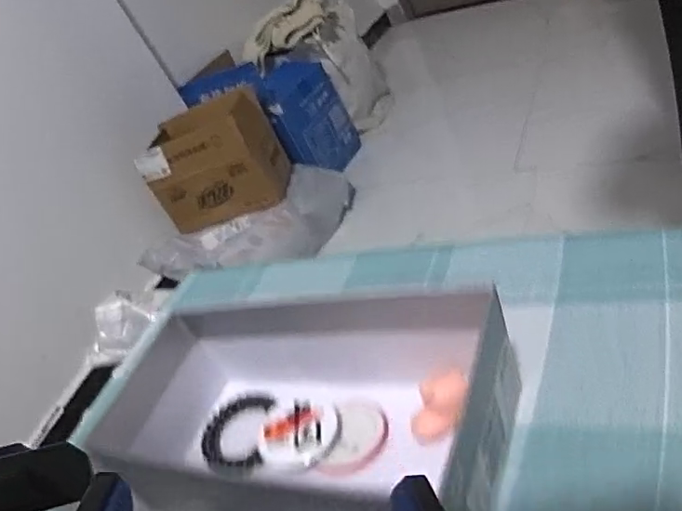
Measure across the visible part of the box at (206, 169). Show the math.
Actual size ~ 29.1 cm
Endpoints: (156, 196), (274, 134)
Size in pixels = sqrt((274 - 156)**2 + (196 - 134)**2) = 133 px
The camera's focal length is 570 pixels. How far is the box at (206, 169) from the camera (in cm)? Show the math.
Distance = focal length * actual size / size in pixels = 570 * 29.1 / 133 = 124.7 cm
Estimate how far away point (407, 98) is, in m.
1.61
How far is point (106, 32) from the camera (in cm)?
118.2
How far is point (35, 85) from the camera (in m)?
1.06
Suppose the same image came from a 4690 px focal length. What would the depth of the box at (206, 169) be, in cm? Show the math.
Distance = focal length * actual size / size in pixels = 4690 * 29.1 / 133 = 1026.2 cm
